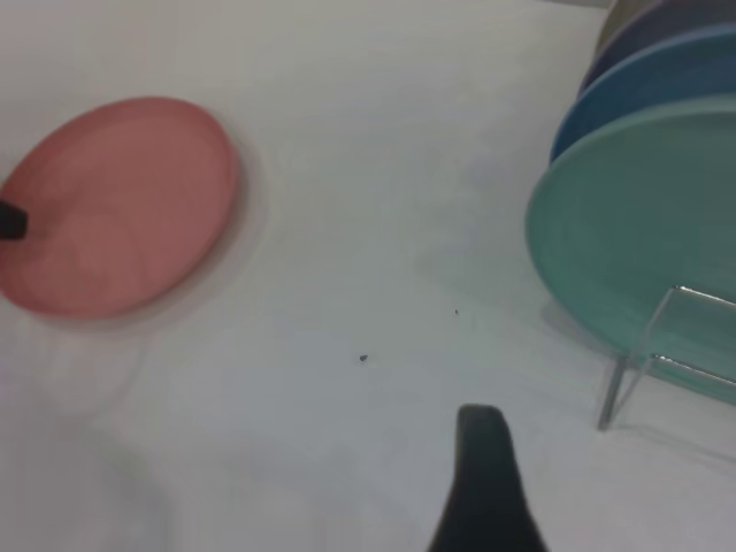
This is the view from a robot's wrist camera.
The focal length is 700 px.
The distance between the lens and the spot at (x=454, y=174) is 0.504 metres.
The Euclidean distance from the spot at (x=46, y=469) to the spot at (x=143, y=159) measures 0.259 metres.
Of the two, the spot at (x=699, y=160) and the spot at (x=259, y=299), the one nearest the camera is the spot at (x=699, y=160).
